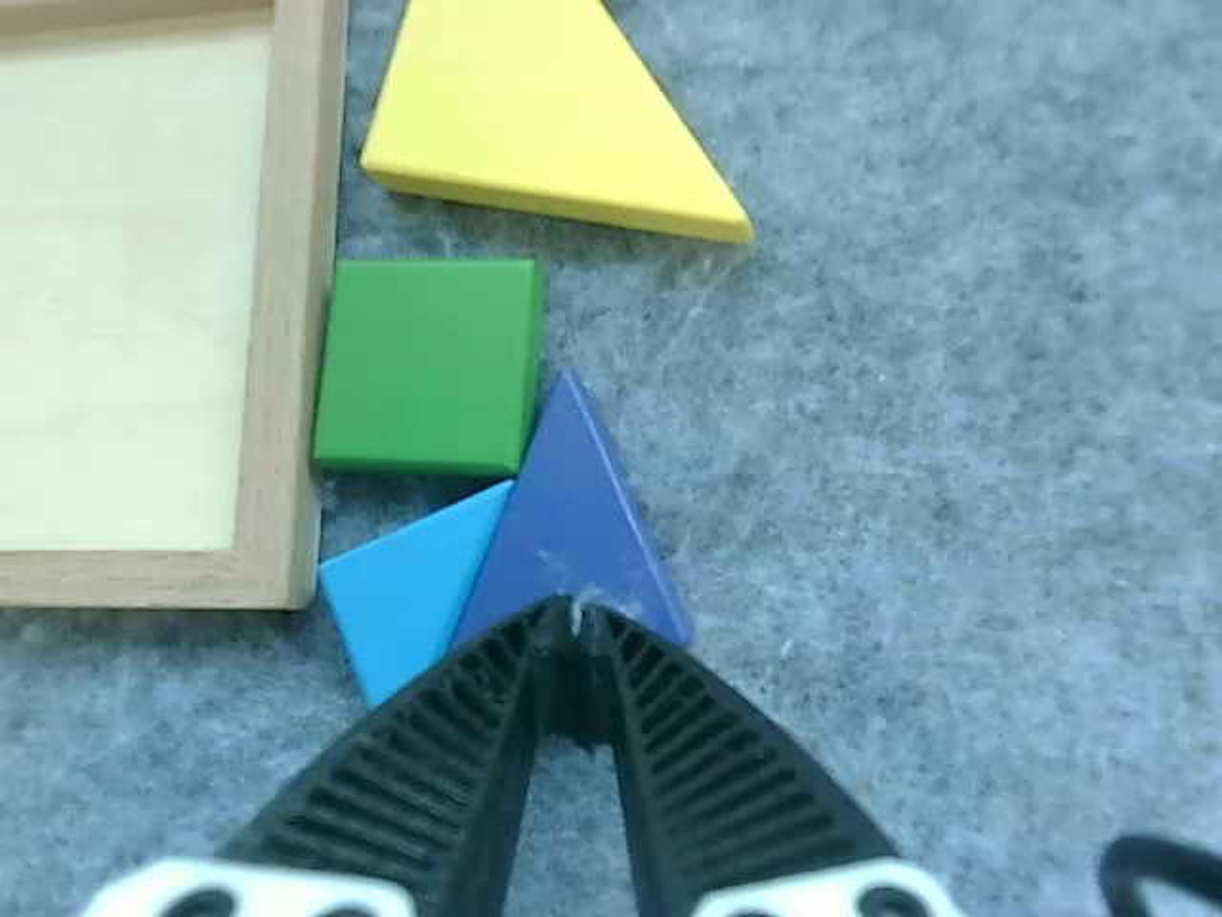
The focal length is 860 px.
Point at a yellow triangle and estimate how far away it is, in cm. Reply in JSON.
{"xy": [520, 104], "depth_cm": 14.1}
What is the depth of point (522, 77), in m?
0.142
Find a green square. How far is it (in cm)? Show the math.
Location: (430, 371)
Edge pixels: (326, 359), (537, 369)
Size in pixels = √((537 - 326)² + (369 - 359)²) = 211 px
Physical size ≈ 3.5 cm
Distance = focal length · physical size / size in pixels = 860 · 3.5 / 211 = 14.3 cm
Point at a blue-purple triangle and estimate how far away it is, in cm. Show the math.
Location: (569, 535)
Edge pixels: (573, 373), (573, 595)
Size in pixels = 595 - 373 = 222 px
Physical size ≈ 3.4 cm
Distance = focal length · physical size / size in pixels = 860 · 3.4 / 222 = 13.2 cm
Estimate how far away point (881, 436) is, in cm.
13.4
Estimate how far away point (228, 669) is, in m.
0.144
